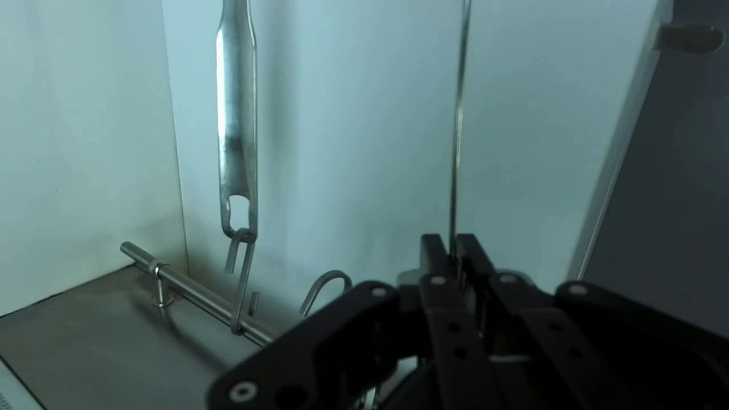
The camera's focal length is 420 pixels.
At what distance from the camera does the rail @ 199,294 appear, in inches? 11.8 inches
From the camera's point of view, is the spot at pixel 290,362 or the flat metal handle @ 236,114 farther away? the flat metal handle @ 236,114
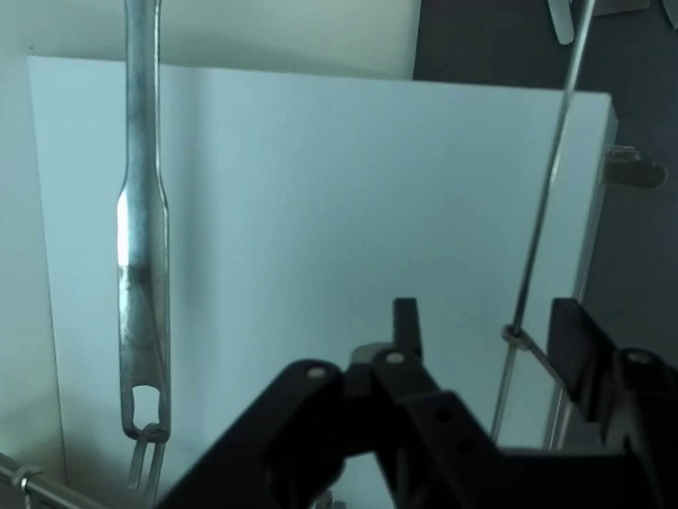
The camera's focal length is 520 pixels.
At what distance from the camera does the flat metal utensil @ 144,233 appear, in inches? 8.6 inches
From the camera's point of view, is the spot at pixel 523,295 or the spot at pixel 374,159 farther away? the spot at pixel 374,159
